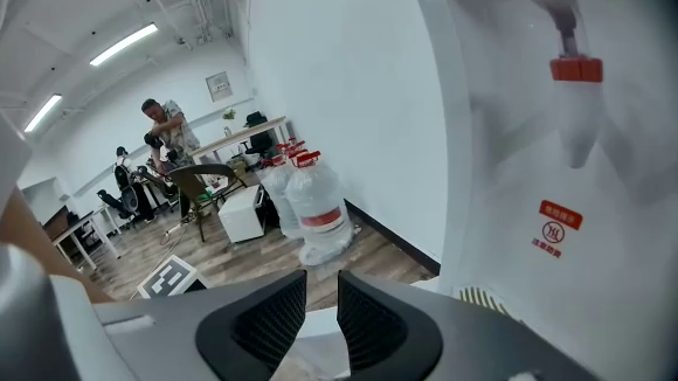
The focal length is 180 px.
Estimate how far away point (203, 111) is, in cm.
316.0
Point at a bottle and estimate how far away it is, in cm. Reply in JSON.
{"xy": [313, 189], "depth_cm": 75.3}
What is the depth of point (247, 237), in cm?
114.5
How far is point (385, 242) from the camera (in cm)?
82.8
